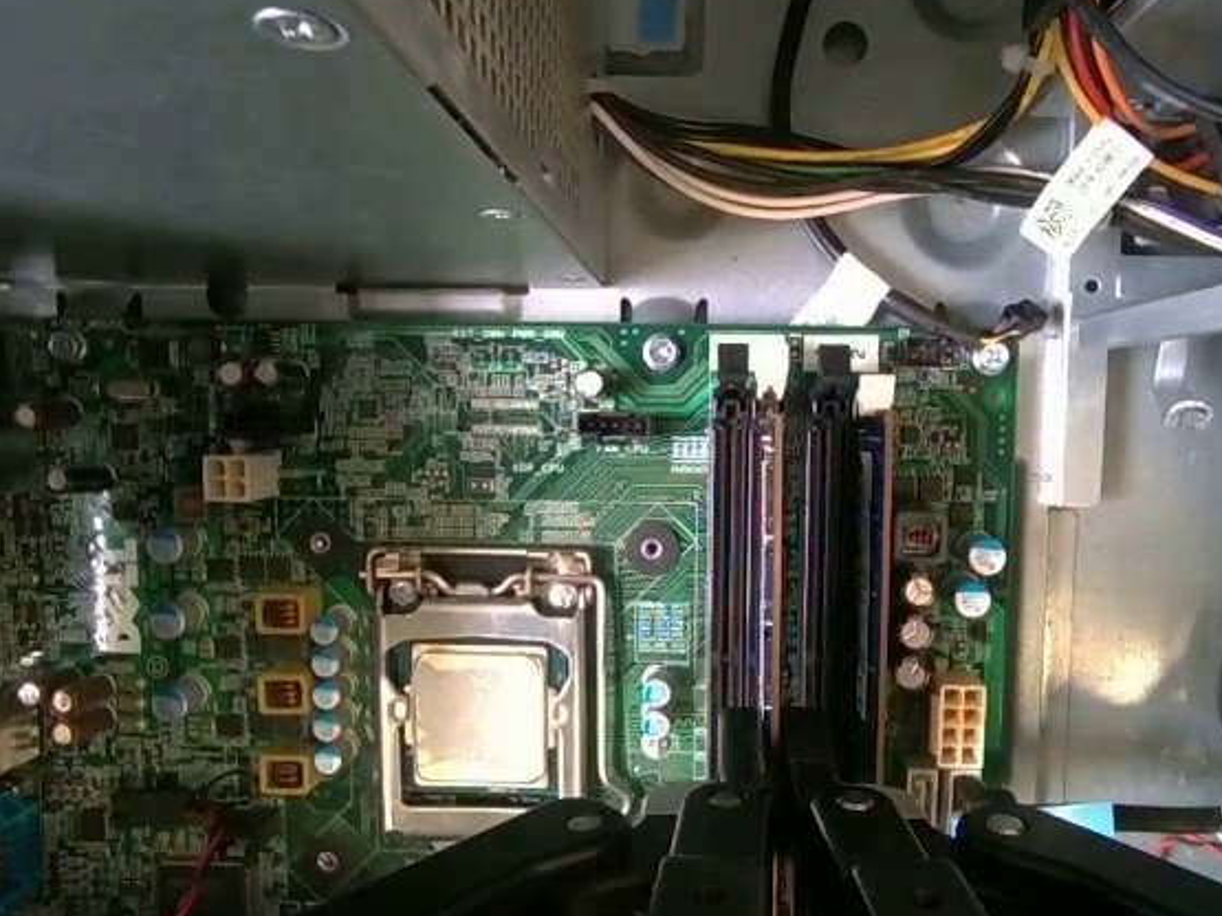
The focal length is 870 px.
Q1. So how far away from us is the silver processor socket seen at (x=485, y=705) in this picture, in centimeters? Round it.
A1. About 19 centimeters

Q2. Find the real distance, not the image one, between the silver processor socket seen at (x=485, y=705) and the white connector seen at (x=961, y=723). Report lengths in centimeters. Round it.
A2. About 10 centimeters

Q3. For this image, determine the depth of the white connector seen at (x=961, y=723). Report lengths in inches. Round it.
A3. About 7 inches

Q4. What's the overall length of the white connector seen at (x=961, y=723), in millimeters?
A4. About 21 millimeters

